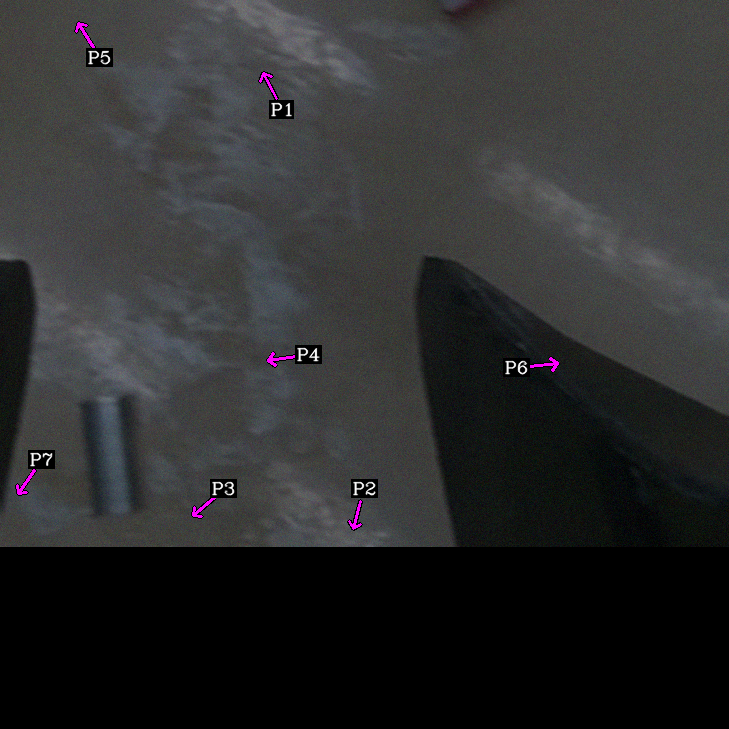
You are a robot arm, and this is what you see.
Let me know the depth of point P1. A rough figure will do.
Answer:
Approximately 30 cm.
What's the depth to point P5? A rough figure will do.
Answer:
Approximately 31 cm.
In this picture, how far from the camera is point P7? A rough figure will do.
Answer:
Approximately 31 cm.
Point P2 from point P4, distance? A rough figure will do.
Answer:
Approximately 5 cm.
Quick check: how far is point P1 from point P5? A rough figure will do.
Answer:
Approximately 7 cm.
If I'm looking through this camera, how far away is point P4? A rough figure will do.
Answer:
Approximately 30 cm.
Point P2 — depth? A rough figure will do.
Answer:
Approximately 30 cm.
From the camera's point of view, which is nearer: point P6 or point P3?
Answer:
Point P6.
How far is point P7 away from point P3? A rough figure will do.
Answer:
Approximately 6 cm.
